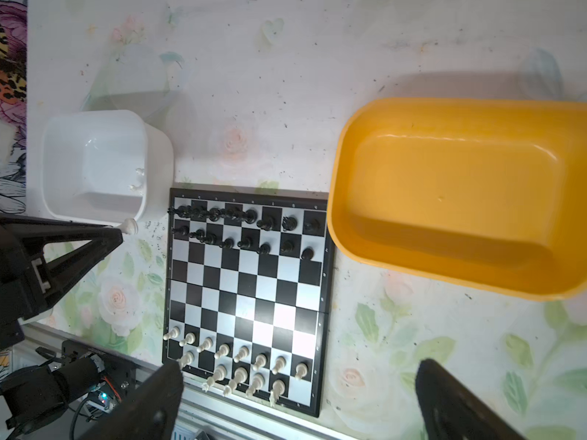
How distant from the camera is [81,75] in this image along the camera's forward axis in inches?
20.16

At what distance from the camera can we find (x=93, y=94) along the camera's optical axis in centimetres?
50.0

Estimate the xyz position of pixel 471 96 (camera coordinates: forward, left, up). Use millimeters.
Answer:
(289, -208, 134)

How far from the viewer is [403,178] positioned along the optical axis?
12.12 inches

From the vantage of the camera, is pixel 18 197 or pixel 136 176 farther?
pixel 18 197

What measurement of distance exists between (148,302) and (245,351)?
0.221 metres

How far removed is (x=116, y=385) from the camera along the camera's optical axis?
47.0 cm

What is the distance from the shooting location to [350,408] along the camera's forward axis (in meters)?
0.331

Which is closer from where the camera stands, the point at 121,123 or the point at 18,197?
the point at 121,123

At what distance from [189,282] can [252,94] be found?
29.5 centimetres

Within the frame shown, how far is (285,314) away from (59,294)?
0.788 feet

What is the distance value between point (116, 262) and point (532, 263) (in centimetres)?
64.4

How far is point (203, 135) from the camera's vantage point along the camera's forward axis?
41.3cm

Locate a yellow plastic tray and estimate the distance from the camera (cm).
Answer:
(430, 244), 29.7 cm

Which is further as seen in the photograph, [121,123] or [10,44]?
[10,44]

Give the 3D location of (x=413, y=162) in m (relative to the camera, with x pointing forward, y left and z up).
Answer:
(0.304, -0.149, 0.066)

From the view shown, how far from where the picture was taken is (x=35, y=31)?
1.835ft

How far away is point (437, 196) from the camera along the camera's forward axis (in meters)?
0.295
